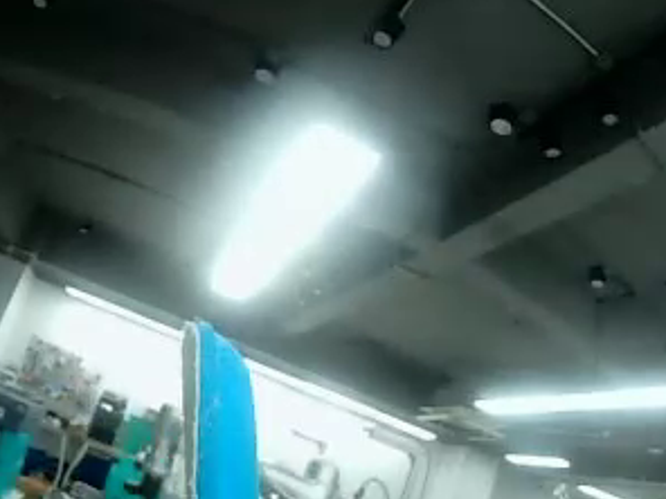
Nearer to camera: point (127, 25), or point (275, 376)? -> point (127, 25)
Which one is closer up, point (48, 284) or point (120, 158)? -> point (120, 158)
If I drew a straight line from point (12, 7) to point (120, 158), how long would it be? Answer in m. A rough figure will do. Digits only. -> 1.8
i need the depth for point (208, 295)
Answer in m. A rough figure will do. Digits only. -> 5.9
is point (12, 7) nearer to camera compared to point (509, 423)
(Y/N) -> Y
